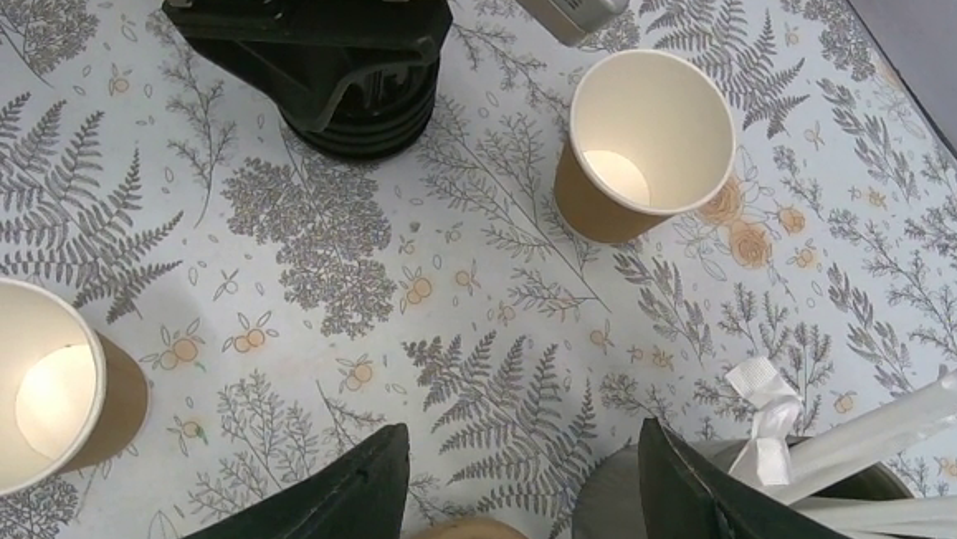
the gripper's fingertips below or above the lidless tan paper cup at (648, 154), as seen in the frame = below
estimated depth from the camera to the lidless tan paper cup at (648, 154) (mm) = 395
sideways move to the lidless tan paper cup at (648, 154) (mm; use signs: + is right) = +73
